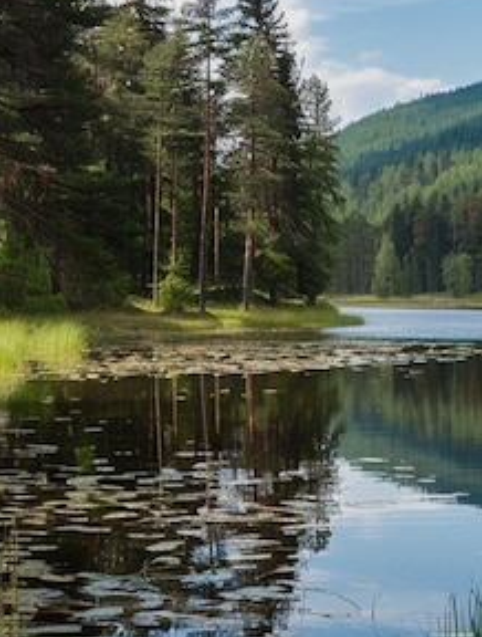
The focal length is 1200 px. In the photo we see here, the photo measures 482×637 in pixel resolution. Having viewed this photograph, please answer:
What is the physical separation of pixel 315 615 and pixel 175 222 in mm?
51784

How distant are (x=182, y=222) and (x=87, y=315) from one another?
49.8 feet

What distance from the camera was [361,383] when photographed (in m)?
25.3

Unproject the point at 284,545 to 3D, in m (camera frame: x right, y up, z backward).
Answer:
(0.35, -1.82, -9.65)

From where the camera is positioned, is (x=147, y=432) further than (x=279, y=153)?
No

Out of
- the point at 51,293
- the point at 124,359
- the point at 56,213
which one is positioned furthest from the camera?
the point at 51,293

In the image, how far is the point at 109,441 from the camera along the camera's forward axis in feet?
51.1

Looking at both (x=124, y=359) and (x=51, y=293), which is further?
(x=51, y=293)

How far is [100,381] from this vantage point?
976 inches

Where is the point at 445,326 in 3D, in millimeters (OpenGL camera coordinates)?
(11216, -424, -65646)

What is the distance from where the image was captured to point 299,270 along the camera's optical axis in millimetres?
65369

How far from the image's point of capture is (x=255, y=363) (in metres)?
30.6

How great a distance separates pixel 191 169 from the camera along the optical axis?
2322 inches

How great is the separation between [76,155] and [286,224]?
41.9 m

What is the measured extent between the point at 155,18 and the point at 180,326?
19.9m

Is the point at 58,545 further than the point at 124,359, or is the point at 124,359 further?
the point at 124,359

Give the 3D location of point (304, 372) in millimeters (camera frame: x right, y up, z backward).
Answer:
(1479, -1268, -28122)

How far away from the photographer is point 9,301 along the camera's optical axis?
4341 cm

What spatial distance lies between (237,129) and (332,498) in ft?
147

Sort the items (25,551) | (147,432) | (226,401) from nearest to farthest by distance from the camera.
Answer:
(25,551)
(147,432)
(226,401)

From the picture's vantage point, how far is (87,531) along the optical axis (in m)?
9.77

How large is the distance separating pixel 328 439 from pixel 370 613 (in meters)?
9.02

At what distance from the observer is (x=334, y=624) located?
7269mm
